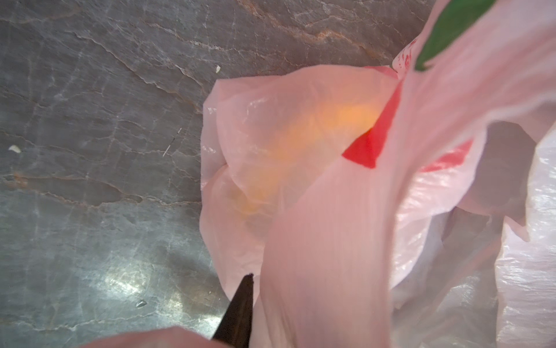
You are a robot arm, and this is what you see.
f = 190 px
> Depth of the point at (133, 51) from the viewer? No need to be exact.
150 mm
> Find the distance between the point at (115, 32) and the camera. No need to be exact.
147 mm
> Distance, the point at (133, 51) to the point at (115, 32)? No need to be exact.
16 mm
> the depth at the point at (387, 42)? No need to be exact.
226 mm
> How far off is the point at (55, 35) from whoever took this picture? No need to be exact.
136 mm
